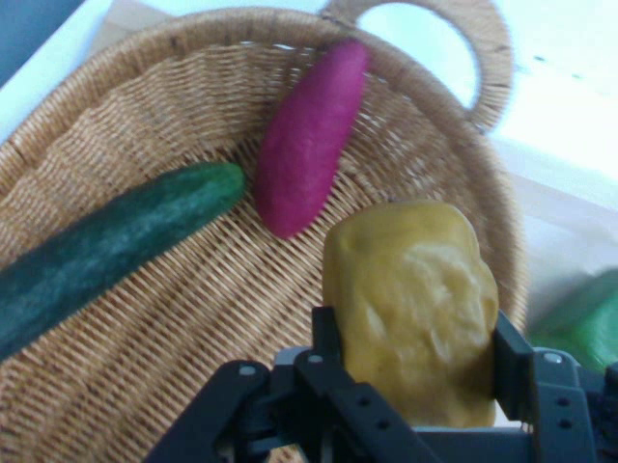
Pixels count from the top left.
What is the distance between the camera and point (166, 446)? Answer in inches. Approx. 4.0in.
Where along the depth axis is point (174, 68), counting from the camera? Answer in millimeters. Approx. 329mm.
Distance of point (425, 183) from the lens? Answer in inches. Approx. 13.8in.
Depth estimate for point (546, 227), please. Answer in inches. Approx. 15.2in.
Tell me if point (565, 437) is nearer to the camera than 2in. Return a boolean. False
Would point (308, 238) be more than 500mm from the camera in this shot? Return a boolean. False
